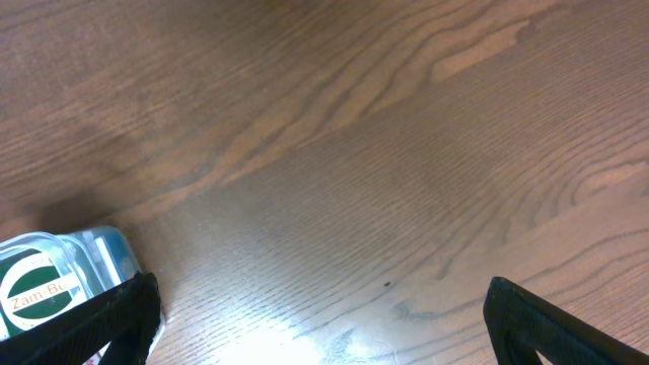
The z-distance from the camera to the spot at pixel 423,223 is 0.33 m.
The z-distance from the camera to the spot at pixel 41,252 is 0.23 m.
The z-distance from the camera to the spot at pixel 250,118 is 0.30 m.
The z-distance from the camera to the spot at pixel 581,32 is 0.34 m.
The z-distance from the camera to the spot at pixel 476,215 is 0.33 m.
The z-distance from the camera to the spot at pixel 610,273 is 0.35 m.
